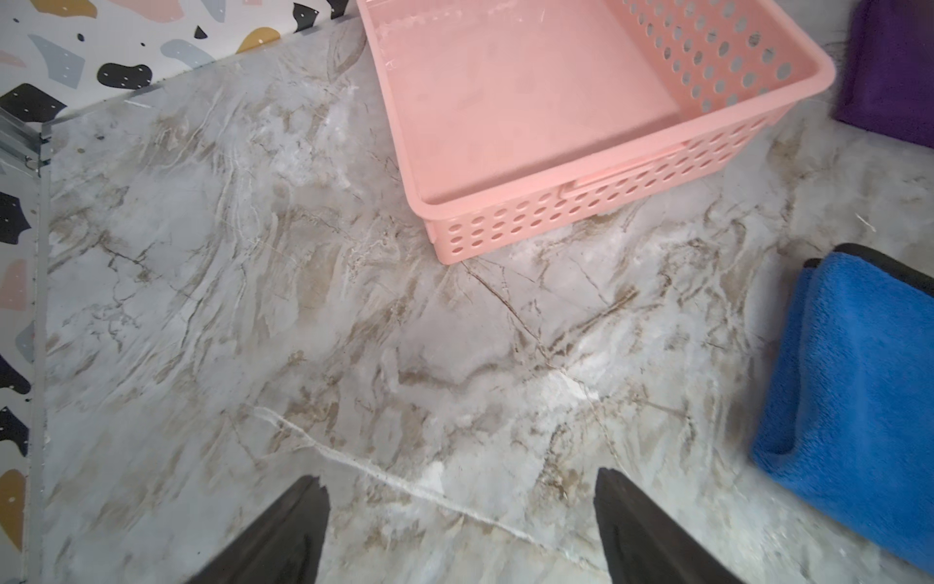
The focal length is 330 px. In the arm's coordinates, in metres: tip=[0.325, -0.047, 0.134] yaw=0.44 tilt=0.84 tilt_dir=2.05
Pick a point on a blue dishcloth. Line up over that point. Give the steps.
Blue dishcloth: at (844, 441)
Spot straight below the gripper: (471, 459)
Offset right in the picture ≈ 0.203 m
Offset up in the picture ≈ 0.008 m
Picture right, in the arm's axes = (cos(yaw), sin(yaw)) = (cos(0.44), sin(0.44)) = (0.905, 0.426)
Picture up, in the arm's axes = (-sin(yaw), cos(yaw)) = (-0.426, 0.905)
Move = offset right · picture right + offset up · picture up = 0.203 · (0.905, 0.426) + 0.008 · (-0.426, 0.905) = (0.180, 0.094) m
New position = tip + move = (0.325, -0.047) + (0.180, 0.094) = (0.505, 0.047) m
Length of the move = √(0.180² + 0.094²) = 0.203 m
Lined up to begin with (within 0.02 m)? 0.203 ≥ 0.02, so no
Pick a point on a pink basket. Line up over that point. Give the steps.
Pink basket: at (559, 108)
Spot straight below the gripper: (471, 459)
Offset right in the picture ≈ 0.083 m
Offset up in the picture ≈ 0.266 m
Picture right, in the arm's axes = (cos(yaw), sin(yaw)) = (cos(0.44), sin(0.44)) = (0.905, 0.426)
Picture up, in the arm's axes = (-sin(yaw), cos(yaw)) = (-0.426, 0.905)
Move = offset right · picture right + offset up · picture up = 0.083 · (0.905, 0.426) + 0.266 · (-0.426, 0.905) = (-0.038, 0.276) m
New position = tip + move = (0.325, -0.047) + (-0.038, 0.276) = (0.287, 0.229) m
Length of the move = √((-0.038)² + 0.276²) = 0.279 m
Lined up to begin with (within 0.02 m)? 0.279 ≥ 0.02, so no
